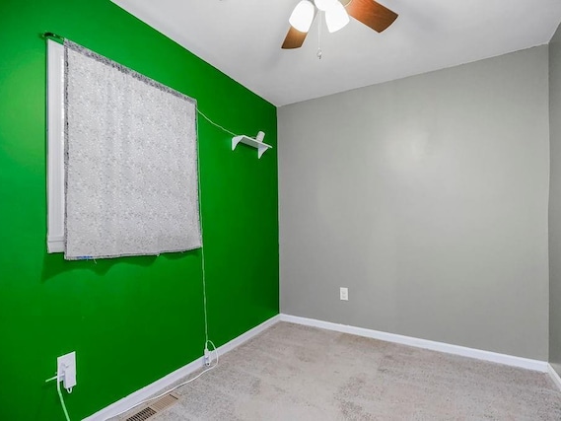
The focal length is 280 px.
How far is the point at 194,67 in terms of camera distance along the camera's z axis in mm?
2119

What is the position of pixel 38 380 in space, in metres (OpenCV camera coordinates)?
(-1.10, 0.77, 1.28)

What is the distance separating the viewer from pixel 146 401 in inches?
66.8

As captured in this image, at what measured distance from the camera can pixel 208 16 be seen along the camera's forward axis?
1.74 meters

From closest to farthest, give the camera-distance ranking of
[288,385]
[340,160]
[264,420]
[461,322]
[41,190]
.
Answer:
[41,190]
[264,420]
[288,385]
[461,322]
[340,160]

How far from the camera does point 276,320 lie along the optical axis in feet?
10.0

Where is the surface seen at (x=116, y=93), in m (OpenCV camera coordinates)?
(-0.92, -0.66, 1.57)

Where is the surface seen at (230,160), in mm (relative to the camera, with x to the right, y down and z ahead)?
(-439, -437, 2455)

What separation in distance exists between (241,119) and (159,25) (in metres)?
0.97

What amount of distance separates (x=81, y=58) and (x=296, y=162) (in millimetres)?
2044

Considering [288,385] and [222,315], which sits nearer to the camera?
[288,385]

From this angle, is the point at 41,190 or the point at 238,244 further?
the point at 238,244

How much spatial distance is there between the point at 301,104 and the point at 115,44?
1.87 m

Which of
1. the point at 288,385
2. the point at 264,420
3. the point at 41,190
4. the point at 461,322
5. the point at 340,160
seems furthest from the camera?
the point at 340,160

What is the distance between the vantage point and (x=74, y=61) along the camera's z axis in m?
1.39

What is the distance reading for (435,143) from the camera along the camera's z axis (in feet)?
7.90

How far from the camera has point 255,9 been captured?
1.68 metres

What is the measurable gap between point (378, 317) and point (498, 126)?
1868mm

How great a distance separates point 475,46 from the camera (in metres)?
2.09

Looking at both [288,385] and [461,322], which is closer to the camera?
[288,385]

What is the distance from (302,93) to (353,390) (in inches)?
101

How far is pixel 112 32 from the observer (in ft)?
5.26

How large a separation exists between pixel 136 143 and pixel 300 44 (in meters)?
1.15
